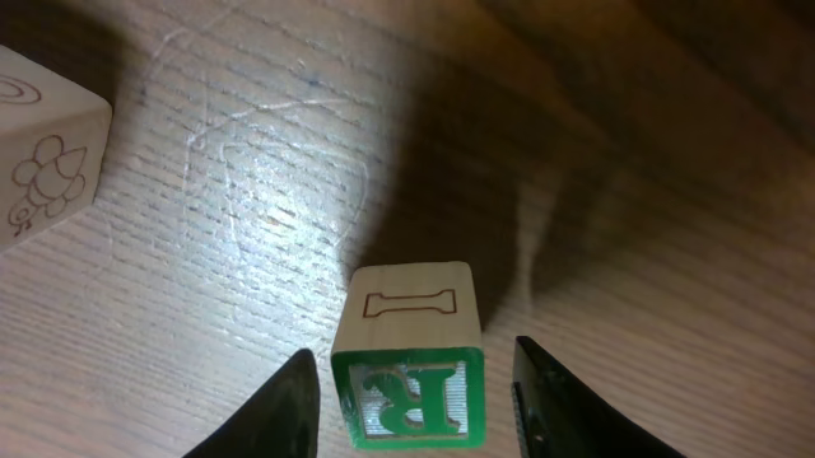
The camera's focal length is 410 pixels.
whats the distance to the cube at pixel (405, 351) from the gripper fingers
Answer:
Roughly 1.8 centimeters.
